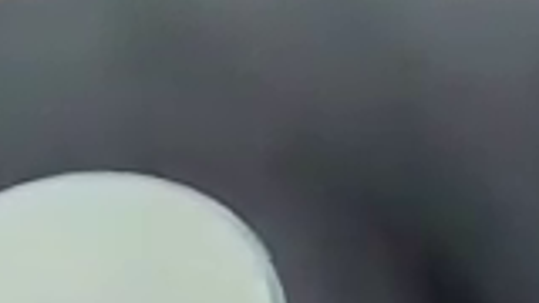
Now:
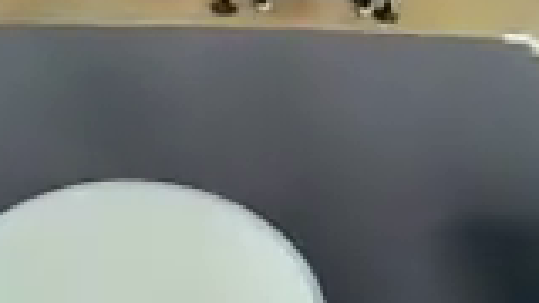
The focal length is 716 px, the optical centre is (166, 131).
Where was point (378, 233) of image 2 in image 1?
[487, 146]
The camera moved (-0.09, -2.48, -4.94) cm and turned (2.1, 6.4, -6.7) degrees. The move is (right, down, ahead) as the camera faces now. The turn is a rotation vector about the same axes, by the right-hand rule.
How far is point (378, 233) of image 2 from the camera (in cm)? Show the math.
Match in image 1: (487, 146)
Lens distortion: too large to triangulate
Estimated depth: about 43.9 cm
